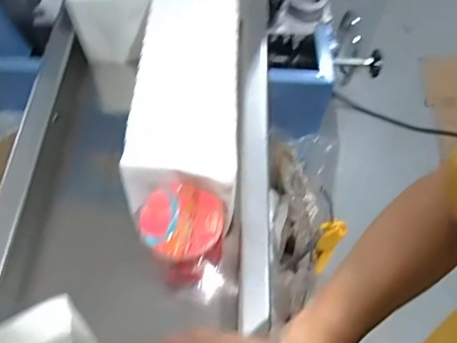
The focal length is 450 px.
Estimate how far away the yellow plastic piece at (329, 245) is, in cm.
74.4
